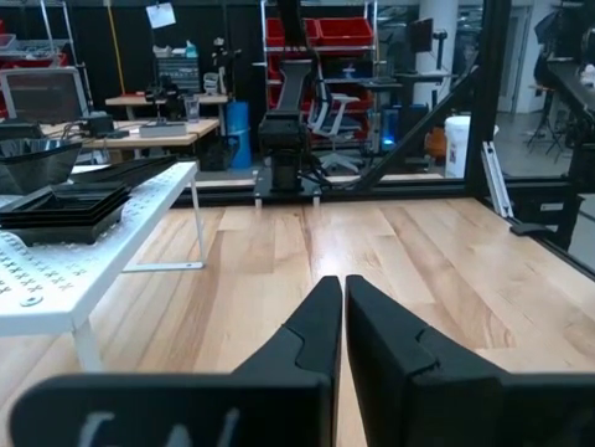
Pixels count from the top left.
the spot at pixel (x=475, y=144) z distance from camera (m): 0.734
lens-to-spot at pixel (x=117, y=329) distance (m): 0.406
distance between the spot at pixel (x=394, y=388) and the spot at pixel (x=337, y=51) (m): 3.992
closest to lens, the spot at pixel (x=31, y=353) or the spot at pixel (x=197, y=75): spot at pixel (x=31, y=353)
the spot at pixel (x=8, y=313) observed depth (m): 0.190
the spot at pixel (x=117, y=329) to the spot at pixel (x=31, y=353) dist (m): 0.074
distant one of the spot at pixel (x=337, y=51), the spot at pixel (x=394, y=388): spot at pixel (x=337, y=51)
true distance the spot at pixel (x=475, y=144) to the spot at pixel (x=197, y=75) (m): 3.850
